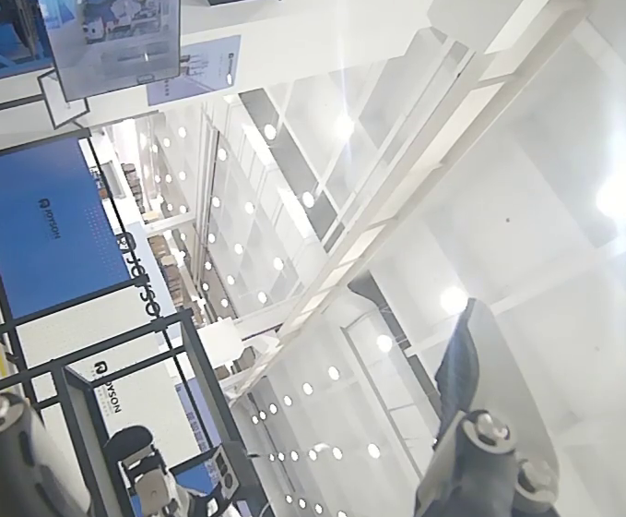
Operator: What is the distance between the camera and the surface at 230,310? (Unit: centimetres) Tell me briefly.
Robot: The depth of the surface at 230,310 is 620.2 centimetres.
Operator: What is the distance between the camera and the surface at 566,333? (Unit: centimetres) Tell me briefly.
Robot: The depth of the surface at 566,333 is 486.3 centimetres.
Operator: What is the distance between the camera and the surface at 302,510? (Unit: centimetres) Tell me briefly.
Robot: The depth of the surface at 302,510 is 593.4 centimetres.
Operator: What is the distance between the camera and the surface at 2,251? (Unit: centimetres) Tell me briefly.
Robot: The depth of the surface at 2,251 is 307.6 centimetres.
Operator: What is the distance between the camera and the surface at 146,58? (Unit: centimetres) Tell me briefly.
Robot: The depth of the surface at 146,58 is 276.5 centimetres.
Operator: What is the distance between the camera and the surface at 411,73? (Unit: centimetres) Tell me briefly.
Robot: The depth of the surface at 411,73 is 499.6 centimetres.
